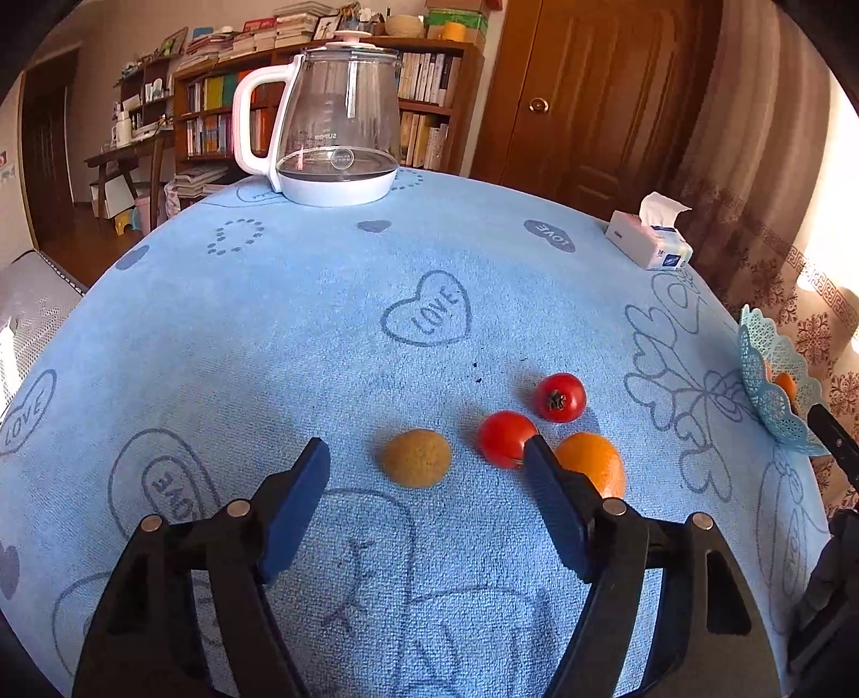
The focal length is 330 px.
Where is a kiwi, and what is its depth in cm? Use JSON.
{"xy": [416, 458], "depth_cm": 12.8}
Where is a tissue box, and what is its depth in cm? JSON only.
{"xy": [650, 242], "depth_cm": 35.0}
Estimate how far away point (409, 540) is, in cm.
12.0
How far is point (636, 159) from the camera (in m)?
0.956
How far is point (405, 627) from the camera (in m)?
0.092
